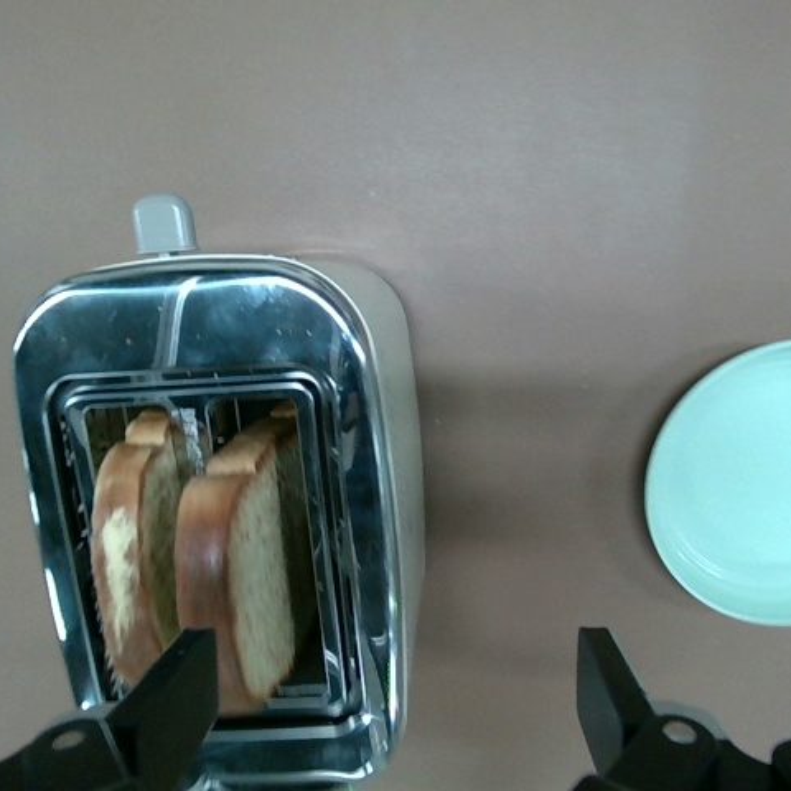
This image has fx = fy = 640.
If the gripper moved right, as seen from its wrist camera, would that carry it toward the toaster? no
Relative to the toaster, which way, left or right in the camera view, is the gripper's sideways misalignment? right
